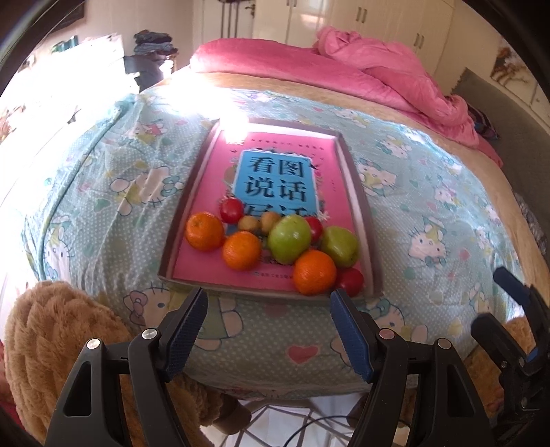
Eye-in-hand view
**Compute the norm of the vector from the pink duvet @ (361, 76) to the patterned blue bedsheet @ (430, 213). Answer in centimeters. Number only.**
66.5

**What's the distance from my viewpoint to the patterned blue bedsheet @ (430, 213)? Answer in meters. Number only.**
0.316

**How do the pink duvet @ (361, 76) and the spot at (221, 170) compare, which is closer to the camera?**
spot at (221, 170)

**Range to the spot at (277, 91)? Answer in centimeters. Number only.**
51.0

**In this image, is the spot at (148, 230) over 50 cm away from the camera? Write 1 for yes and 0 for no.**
0

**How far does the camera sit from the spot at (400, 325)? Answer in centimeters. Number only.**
20.1

